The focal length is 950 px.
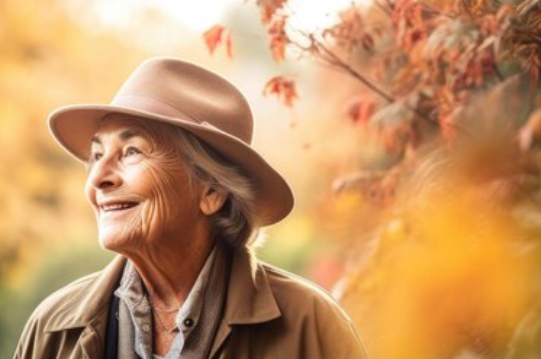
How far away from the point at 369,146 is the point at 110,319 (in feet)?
4.17

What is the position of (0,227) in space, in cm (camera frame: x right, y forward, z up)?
(-261, 932, -47)

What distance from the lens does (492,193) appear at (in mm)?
1355

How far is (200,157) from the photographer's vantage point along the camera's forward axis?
257 centimetres

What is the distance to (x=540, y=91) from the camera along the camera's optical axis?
239 cm

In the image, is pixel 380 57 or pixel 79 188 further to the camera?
pixel 79 188

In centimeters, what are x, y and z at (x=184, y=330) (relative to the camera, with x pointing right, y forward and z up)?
(-22, 243, -39)

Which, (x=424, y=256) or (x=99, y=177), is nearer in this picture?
(x=424, y=256)

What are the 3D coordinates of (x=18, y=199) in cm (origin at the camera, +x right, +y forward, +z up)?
(-247, 943, -20)

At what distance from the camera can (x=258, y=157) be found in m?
2.55

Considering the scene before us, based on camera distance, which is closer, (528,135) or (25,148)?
(528,135)

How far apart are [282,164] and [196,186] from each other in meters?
7.35

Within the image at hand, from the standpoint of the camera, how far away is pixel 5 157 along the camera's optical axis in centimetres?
928

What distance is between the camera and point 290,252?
309 inches

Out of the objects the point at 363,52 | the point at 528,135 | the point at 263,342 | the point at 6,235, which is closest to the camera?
the point at 528,135

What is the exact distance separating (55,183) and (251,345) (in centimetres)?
794

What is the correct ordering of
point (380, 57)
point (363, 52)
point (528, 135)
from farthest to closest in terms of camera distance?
point (363, 52), point (380, 57), point (528, 135)

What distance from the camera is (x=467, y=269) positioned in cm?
96

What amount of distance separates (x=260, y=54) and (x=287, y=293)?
73.2 feet

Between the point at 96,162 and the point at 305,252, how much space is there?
17.2 feet

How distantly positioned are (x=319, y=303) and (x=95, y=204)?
0.66 m

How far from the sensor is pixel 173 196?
2.52 m

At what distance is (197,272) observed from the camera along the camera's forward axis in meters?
2.58
